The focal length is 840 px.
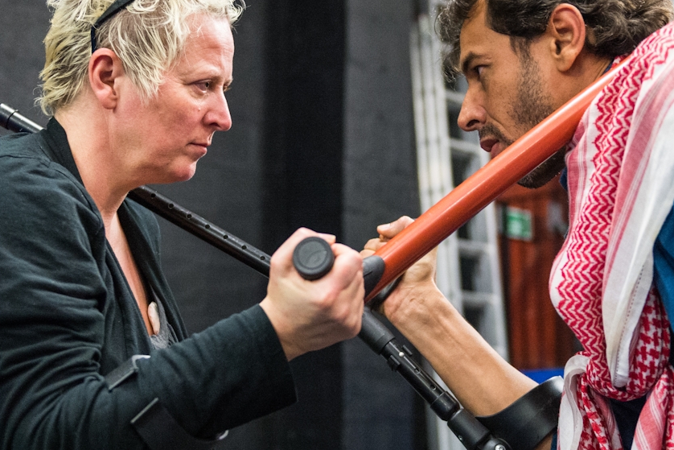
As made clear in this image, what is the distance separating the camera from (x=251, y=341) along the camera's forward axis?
89 centimetres

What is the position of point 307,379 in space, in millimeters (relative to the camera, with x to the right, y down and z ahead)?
(-130, 693, 3769)

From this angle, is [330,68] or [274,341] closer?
[274,341]

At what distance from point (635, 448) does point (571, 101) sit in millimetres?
459

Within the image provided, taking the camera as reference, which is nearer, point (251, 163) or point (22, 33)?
point (22, 33)

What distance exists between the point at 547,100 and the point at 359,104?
8.19ft

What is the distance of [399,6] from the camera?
162 inches

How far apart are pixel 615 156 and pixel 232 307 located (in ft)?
9.76

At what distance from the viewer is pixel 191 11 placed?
52.6 inches

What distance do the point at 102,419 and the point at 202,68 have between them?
0.65 meters

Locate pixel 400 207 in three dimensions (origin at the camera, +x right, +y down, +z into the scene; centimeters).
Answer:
(30, -8, 393)

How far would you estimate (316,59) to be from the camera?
13.0ft

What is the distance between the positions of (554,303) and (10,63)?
282cm

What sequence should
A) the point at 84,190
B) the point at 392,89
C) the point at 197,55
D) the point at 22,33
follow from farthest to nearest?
the point at 392,89 → the point at 22,33 → the point at 197,55 → the point at 84,190

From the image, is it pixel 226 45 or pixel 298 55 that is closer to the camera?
pixel 226 45

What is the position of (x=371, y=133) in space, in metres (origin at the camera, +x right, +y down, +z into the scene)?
(0.16, -0.42, 3.89)

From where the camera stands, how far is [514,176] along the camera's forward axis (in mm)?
1157

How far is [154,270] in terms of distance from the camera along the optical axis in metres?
1.38

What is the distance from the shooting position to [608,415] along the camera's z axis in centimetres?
111

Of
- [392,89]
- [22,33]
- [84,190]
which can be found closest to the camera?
[84,190]

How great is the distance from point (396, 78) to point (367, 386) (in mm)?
1461

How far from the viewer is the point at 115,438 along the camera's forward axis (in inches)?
34.4

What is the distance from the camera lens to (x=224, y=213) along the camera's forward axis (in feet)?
12.7
